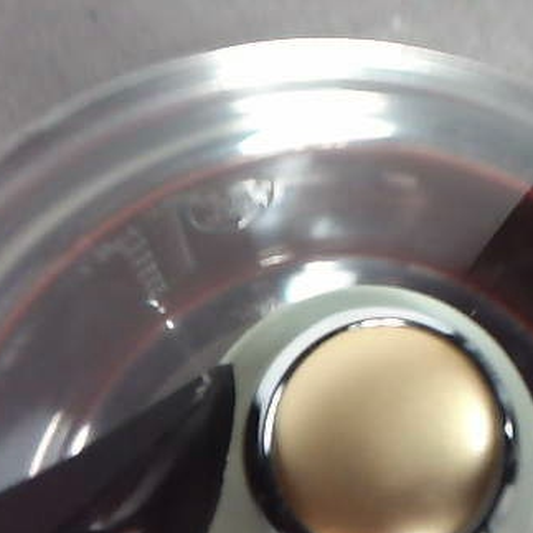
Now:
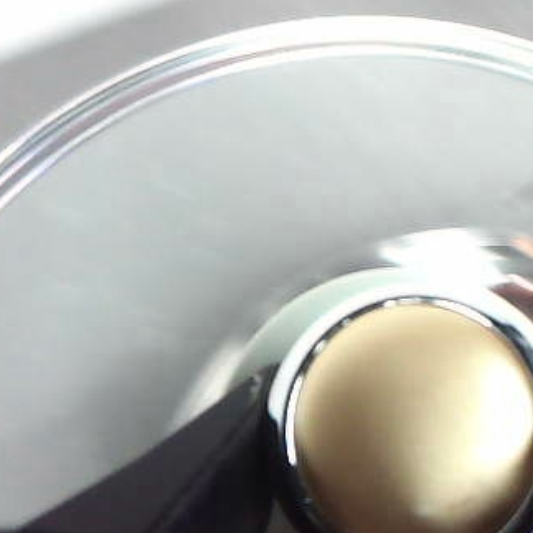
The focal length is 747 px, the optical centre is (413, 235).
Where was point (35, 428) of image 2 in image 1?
out of view
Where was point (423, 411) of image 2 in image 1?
moved
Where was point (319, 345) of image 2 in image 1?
moved
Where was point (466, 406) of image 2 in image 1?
moved
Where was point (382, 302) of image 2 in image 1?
moved
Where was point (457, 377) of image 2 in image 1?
moved
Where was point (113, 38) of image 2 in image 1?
out of view
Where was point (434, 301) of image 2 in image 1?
moved
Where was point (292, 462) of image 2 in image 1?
moved
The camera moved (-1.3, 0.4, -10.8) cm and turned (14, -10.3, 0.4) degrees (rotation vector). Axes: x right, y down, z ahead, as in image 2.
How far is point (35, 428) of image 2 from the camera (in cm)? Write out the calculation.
In image 1: out of view, so can't triangulate
Depth ≈ 44.7 cm
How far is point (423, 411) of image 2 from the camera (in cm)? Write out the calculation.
In image 1: it moved, so can't triangulate
Depth ≈ 10.4 cm
